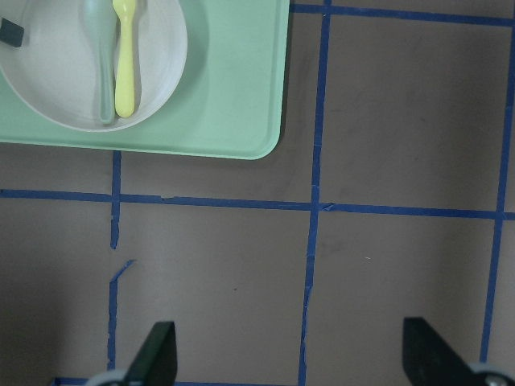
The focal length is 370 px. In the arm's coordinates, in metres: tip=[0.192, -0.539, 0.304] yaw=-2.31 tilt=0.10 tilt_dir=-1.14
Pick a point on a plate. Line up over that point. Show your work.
Plate: pixel (51, 71)
Going straight down, the gripper lands at: (261, 237)
Offset right in the image ~ -0.245 m
Offset up in the image ~ 0.203 m
Image right, in the arm's axes = (cos(yaw), sin(yaw)) = (cos(-2.31), sin(-2.31)) = (-0.674, -0.739)
Image up, in the arm's axes = (-sin(yaw), cos(yaw)) = (0.739, -0.674)
Move = offset right * image right + offset up * image up = -0.245 * (-0.674, -0.739) + 0.203 * (0.739, -0.674) = (0.315, 0.044) m
New position = tip + move = (0.192, -0.539) + (0.315, 0.044) = (0.507, -0.495) m
Distance to move = sqrt(0.315**2 + 0.044**2) = 0.318 m
Lined up before the move (within 0.02 m)? 0.318 >= 0.02, so no
